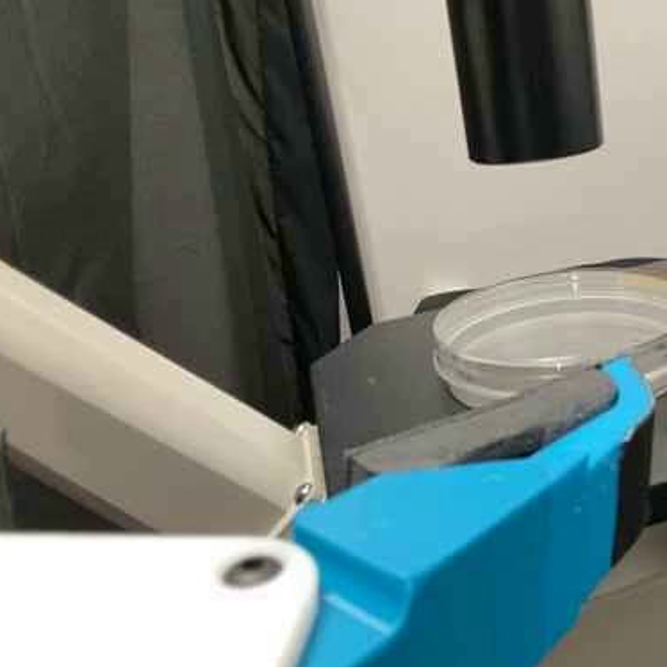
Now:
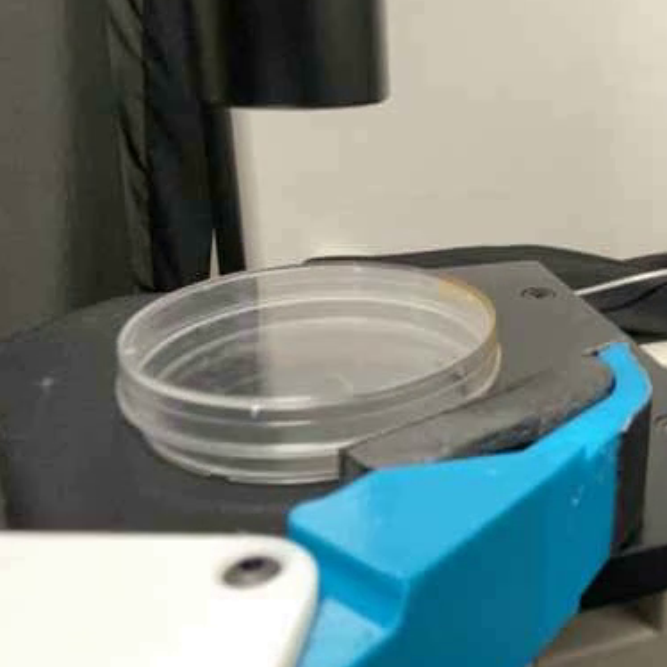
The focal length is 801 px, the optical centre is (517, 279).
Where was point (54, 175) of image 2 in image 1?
[211, 251]
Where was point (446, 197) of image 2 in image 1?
[543, 225]
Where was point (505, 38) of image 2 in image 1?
hidden
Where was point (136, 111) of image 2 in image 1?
[265, 187]
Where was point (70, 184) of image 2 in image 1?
[223, 258]
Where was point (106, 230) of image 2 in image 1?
[253, 295]
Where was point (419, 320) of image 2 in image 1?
[630, 304]
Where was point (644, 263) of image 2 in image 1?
out of view
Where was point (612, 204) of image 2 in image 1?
out of view
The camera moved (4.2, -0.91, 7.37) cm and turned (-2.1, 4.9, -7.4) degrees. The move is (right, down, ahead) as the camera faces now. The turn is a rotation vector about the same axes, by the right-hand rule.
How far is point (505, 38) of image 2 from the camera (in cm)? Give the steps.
Same point in image 1: hidden, so can't triangulate
Depth by eye ≈ 94.2 cm
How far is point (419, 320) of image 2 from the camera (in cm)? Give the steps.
Same point in image 1: (630, 304)
Lens distortion: small
Corrected for the turn = (630, 304) rotated by (2.1, -4.9, 7.4) degrees = (559, 284)
Shift in x = 559 - 419 = 140 px
Pixels from centre = 559 - 517 = 42 px
Depth = (focal length · move right - pixels from centre · move ahead) / shift = (801 · 4.2 - 42 · 7.37) / 140 = (3364.2 - 309.54) / 140 = 3054.66 / 140 = 21.8 cm
